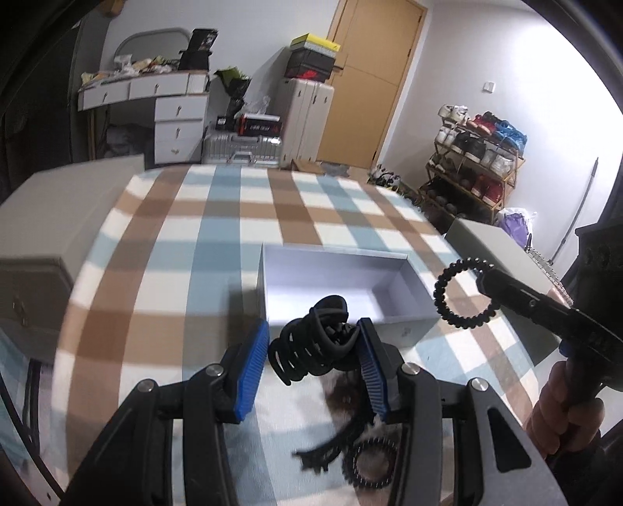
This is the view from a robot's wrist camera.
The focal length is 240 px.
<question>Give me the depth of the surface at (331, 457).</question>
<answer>The surface at (331, 457) is at a depth of 0.15 metres.</answer>
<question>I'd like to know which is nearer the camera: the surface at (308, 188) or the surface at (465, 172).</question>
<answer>The surface at (308, 188) and the surface at (465, 172) differ in depth, and the closer of them is the surface at (308, 188).</answer>
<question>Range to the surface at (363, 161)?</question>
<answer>From where the picture was taken, the surface at (363, 161) is about 2.36 metres away.</answer>
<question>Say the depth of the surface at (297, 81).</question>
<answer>The camera's distance to the surface at (297, 81) comes out to 1.20 metres.</answer>
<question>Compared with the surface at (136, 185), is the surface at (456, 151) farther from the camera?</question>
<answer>yes</answer>
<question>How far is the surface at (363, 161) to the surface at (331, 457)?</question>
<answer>Measured point to point, the surface at (363, 161) and the surface at (331, 457) are 2.60 metres apart.</answer>
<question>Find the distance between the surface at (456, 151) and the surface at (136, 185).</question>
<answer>The surface at (456, 151) and the surface at (136, 185) are 1.69 metres apart.</answer>
